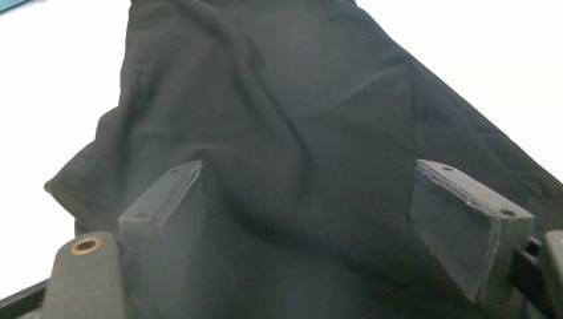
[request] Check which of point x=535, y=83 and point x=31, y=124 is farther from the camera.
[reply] Point x=31, y=124
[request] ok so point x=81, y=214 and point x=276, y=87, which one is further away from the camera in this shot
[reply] Point x=276, y=87
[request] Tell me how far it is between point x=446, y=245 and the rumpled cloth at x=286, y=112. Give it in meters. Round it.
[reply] About 0.12 m
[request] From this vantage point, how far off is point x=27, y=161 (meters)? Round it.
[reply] About 0.18 m
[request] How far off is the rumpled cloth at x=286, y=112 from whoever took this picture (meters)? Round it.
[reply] About 0.18 m
